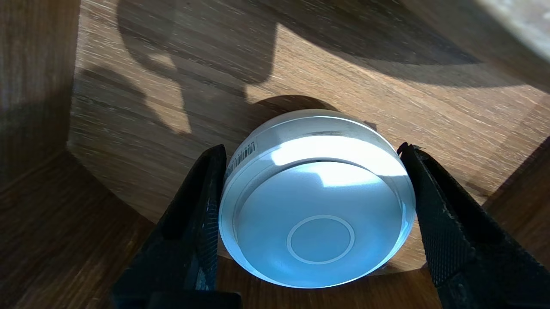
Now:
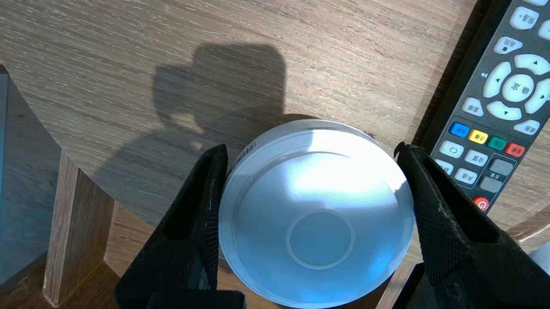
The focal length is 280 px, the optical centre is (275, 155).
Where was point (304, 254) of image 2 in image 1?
moved
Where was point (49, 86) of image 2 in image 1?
out of view
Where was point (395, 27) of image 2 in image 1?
out of view
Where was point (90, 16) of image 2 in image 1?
out of view
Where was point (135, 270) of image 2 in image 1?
on the gripper
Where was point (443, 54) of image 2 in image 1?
out of view
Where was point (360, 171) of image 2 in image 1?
moved
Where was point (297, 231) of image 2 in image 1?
moved
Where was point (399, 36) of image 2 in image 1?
out of view
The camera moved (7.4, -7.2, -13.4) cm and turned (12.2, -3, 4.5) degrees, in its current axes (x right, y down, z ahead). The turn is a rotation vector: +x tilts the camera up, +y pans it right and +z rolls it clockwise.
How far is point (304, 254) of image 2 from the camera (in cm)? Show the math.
Match in image 1: it moved, so can't triangulate
Estimated depth ≈ 9.6 cm
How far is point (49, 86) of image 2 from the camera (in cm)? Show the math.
Match in image 1: out of view, so can't triangulate
Estimated depth ≈ 17.2 cm
